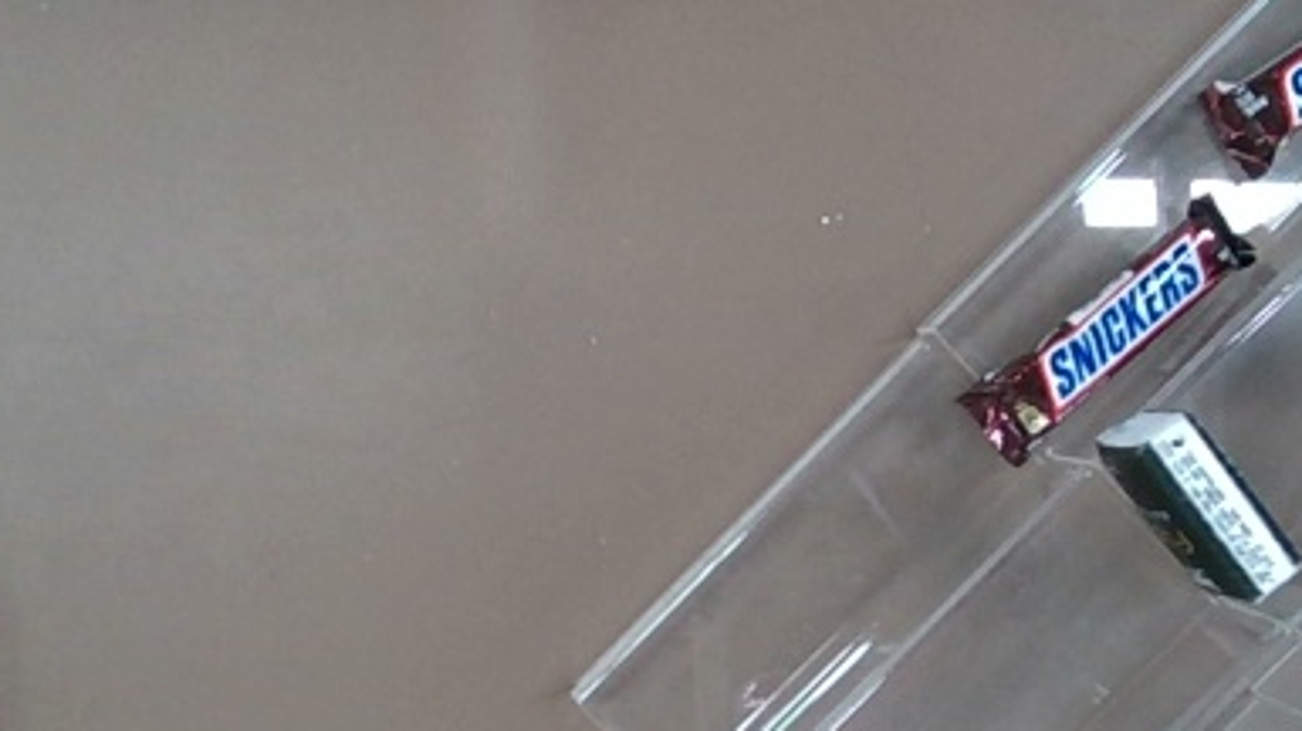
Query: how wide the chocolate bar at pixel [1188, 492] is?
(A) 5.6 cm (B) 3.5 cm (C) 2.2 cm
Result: (B) 3.5 cm
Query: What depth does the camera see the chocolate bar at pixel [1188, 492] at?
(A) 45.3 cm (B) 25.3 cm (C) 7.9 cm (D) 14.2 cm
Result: (A) 45.3 cm
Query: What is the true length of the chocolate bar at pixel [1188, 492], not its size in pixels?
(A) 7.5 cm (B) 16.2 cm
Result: (A) 7.5 cm
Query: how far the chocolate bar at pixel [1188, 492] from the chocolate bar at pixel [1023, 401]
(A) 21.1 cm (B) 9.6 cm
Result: (B) 9.6 cm
